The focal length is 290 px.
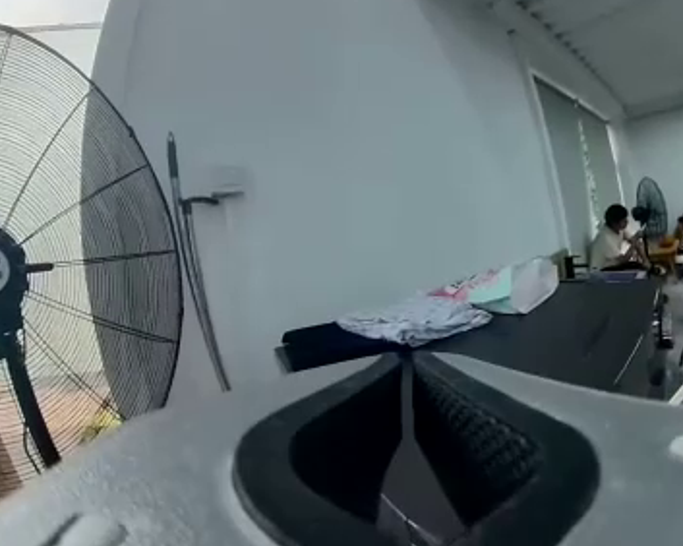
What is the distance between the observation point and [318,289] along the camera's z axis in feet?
2.944

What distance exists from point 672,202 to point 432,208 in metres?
4.884

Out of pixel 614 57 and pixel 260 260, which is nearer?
pixel 260 260

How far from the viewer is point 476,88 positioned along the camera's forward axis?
4.077 feet

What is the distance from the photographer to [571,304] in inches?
16.53

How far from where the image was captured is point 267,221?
2.710 feet

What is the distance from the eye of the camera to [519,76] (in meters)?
1.480

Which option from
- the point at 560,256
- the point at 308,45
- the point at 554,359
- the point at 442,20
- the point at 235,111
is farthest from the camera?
the point at 560,256

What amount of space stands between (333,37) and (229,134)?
552 mm

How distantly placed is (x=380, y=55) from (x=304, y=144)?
544mm

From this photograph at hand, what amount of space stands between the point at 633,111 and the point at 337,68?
5291mm

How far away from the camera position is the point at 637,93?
8.149 feet

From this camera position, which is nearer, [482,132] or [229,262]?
[229,262]

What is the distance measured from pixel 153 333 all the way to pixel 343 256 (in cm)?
55.6

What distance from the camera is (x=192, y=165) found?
72.7cm

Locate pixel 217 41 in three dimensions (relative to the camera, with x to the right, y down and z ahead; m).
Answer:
(-0.415, -0.660, 0.708)

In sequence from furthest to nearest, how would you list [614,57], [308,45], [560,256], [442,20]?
[614,57] → [560,256] → [442,20] → [308,45]

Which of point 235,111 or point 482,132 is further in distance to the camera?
point 482,132

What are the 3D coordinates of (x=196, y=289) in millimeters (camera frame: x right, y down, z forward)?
(-355, 48, 723)

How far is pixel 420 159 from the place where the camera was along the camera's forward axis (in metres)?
1.067

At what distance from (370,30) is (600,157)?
12.917 ft

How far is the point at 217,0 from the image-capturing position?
68.3cm

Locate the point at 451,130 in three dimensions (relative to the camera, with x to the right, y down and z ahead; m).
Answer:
(0.485, -0.642, 1.145)
